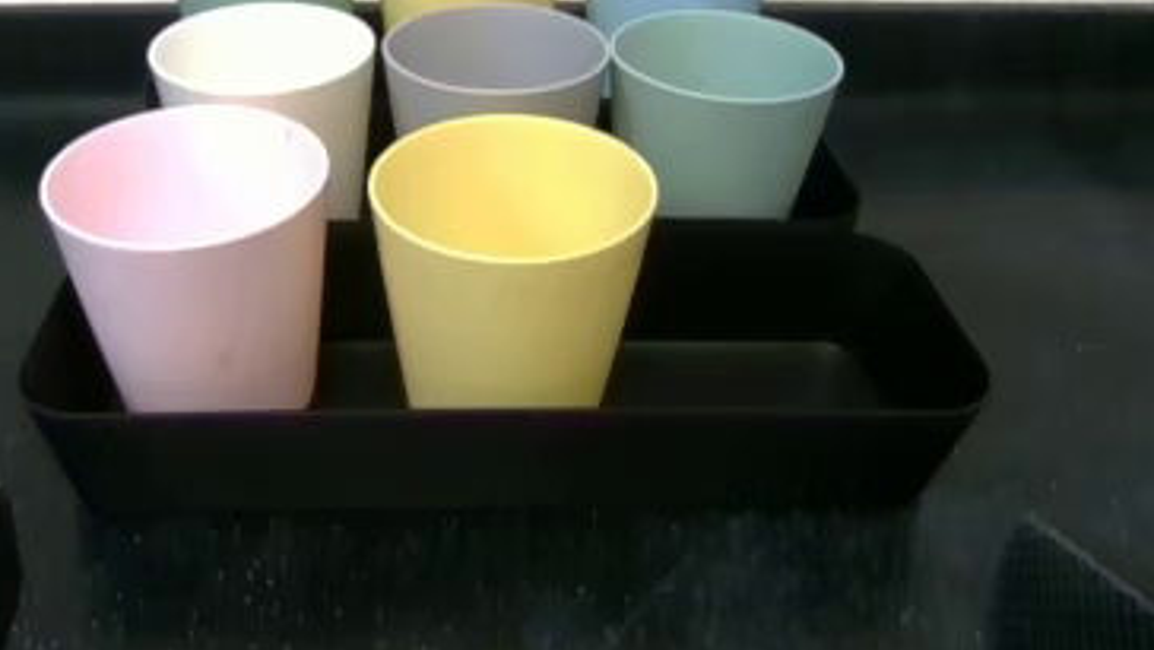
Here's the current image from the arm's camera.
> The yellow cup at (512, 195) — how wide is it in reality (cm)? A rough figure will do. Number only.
6
